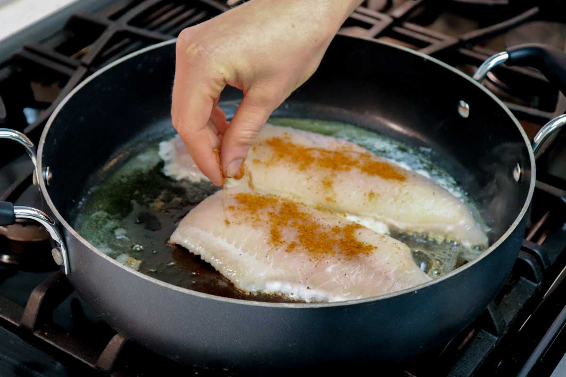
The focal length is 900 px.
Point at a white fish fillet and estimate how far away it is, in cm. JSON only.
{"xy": [343, 183], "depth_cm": 63.9}
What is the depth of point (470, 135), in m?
0.652
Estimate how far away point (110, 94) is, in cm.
63.9
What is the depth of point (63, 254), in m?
0.490
